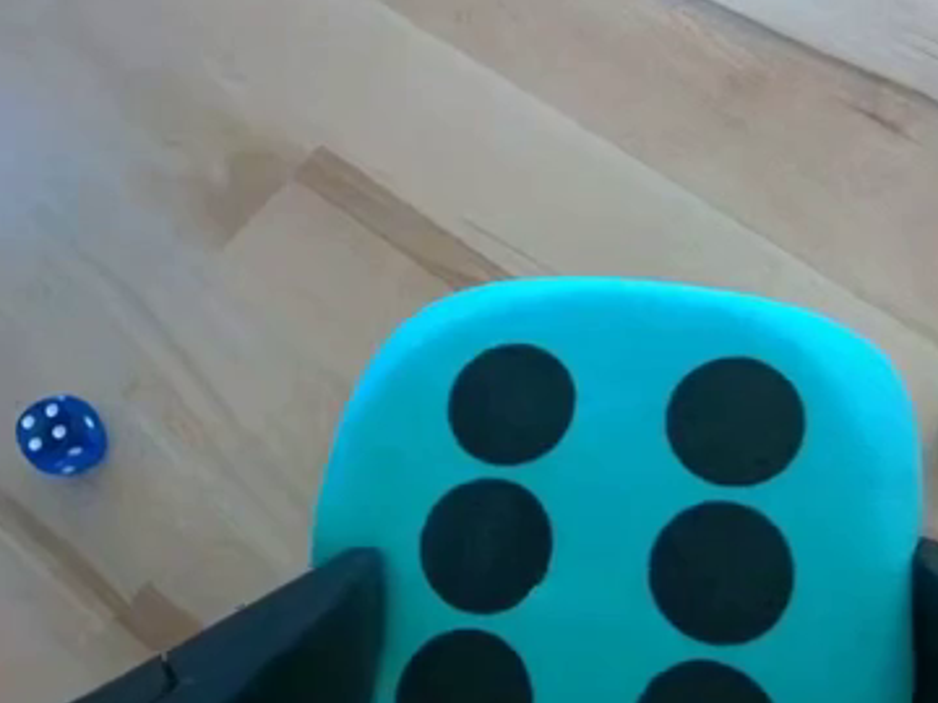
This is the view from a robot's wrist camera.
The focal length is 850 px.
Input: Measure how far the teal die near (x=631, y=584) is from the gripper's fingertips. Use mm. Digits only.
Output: 9
